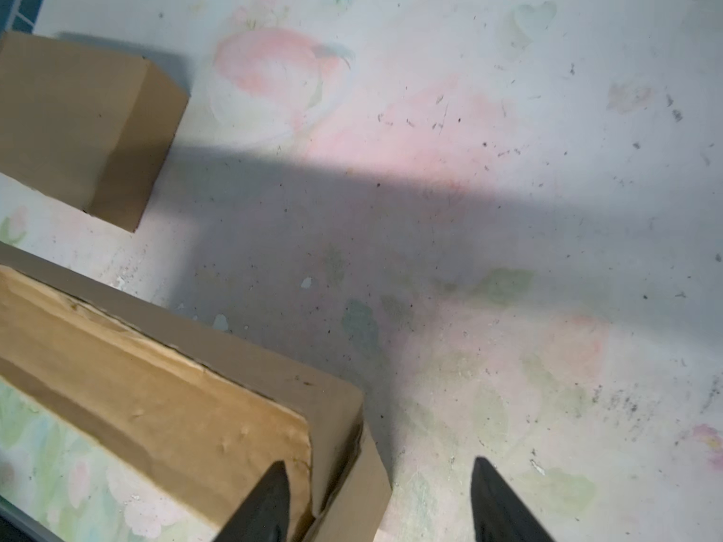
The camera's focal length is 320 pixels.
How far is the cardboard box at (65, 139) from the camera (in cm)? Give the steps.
Actual size ≈ 15.9 cm
Edges: (43, 193), (102, 49)
Size in the image = √((102 - 43)² + (193 - 49)²) = 156 px
Depth = focal length · actual size / size in the image = 320 · 15.9 / 156 = 32.6 cm
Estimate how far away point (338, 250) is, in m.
0.294
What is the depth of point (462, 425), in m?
0.244
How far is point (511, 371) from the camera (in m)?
0.241
